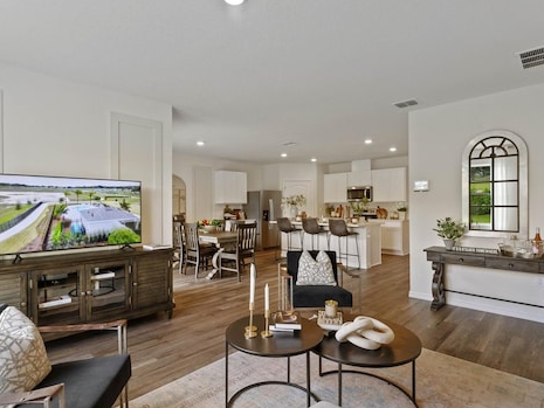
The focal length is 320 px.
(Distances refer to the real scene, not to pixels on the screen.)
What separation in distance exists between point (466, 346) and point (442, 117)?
9.49 feet

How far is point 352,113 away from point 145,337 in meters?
3.97

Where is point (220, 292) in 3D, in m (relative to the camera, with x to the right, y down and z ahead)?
(-0.79, 1.35, 4.91)

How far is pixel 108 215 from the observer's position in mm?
3508

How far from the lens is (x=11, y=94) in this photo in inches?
121

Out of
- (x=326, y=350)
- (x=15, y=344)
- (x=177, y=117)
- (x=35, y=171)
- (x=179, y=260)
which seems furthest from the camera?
(x=179, y=260)

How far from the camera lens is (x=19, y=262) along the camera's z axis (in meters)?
2.87

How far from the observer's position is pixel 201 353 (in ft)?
9.65

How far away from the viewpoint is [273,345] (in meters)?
2.00

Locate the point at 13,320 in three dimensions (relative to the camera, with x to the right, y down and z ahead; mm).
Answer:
(-1390, 628, 1717)

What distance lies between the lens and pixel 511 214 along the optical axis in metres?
3.97

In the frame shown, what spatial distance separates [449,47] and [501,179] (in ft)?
6.76

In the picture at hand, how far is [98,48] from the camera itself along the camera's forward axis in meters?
2.77

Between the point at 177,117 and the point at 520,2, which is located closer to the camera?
the point at 520,2

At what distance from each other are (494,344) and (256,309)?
8.28ft

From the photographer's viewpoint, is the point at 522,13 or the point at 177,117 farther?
the point at 177,117

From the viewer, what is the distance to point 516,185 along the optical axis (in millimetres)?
3939

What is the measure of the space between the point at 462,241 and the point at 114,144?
453 cm

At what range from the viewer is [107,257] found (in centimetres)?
328

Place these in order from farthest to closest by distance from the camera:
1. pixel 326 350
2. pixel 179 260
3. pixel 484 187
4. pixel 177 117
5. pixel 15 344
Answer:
1. pixel 179 260
2. pixel 177 117
3. pixel 484 187
4. pixel 326 350
5. pixel 15 344

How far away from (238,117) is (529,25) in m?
3.48

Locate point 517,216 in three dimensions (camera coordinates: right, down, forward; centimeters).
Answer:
(294, 16, 393)

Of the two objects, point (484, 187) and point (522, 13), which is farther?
point (484, 187)
